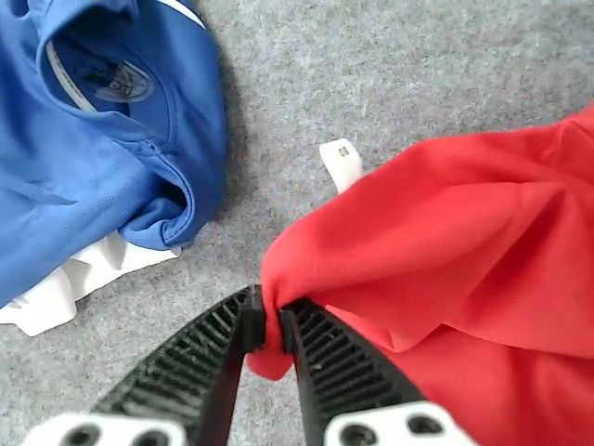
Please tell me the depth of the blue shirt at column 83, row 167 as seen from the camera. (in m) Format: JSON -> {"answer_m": 0.202}
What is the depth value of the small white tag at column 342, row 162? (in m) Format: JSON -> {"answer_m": 0.211}
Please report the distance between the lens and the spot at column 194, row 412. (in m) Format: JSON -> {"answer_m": 0.079}
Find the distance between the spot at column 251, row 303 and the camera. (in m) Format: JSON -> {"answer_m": 0.120}
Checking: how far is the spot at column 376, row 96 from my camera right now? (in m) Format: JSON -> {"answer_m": 0.209}
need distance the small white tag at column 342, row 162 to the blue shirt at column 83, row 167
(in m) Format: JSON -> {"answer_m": 0.125}
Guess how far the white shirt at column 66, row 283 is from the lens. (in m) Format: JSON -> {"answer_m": 0.228}
